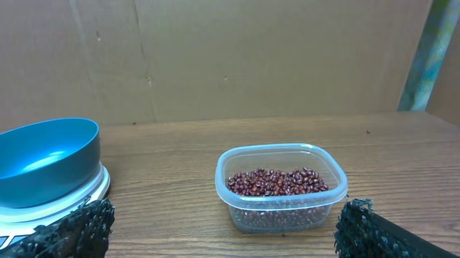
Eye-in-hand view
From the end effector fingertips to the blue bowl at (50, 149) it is 429 millimeters.
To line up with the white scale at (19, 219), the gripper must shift left.
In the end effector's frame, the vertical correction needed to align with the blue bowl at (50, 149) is 127 millimeters down.
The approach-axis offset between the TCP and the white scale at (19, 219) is 145 millimeters.
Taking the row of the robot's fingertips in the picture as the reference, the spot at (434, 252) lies below it.
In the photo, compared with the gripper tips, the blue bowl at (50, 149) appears higher.
